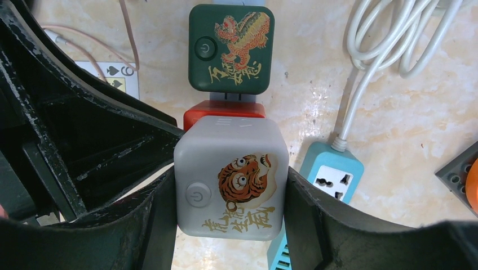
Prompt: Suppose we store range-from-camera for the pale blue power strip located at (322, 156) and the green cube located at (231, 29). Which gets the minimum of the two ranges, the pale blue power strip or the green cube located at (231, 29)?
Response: the green cube

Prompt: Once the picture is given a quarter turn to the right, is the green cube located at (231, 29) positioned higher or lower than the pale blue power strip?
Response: higher

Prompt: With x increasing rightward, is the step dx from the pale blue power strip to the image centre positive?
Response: no

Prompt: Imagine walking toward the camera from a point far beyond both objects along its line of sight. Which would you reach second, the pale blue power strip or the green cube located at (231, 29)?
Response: the green cube

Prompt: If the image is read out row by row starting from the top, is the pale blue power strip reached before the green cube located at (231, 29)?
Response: no

